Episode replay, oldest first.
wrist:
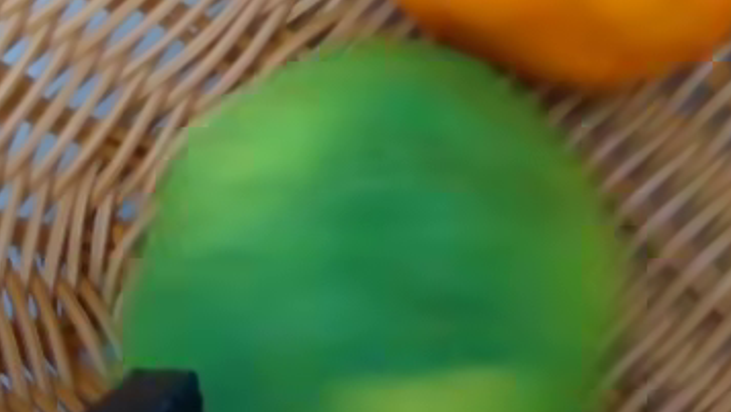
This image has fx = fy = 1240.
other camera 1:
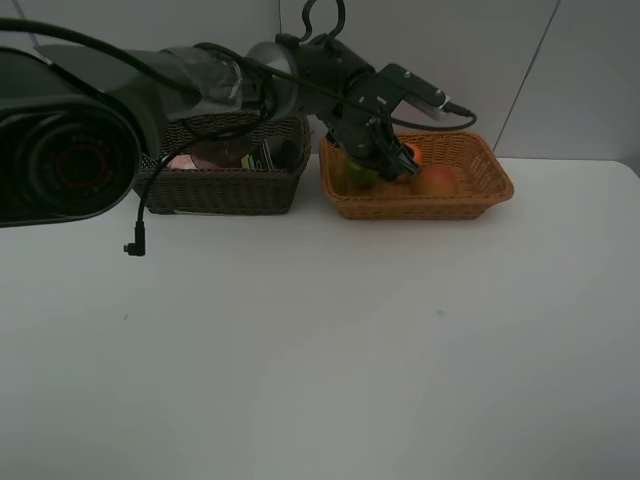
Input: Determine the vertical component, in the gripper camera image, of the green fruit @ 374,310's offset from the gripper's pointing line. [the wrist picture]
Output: up by 0.3 cm
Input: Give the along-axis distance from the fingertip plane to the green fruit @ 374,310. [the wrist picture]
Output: 1.3 cm
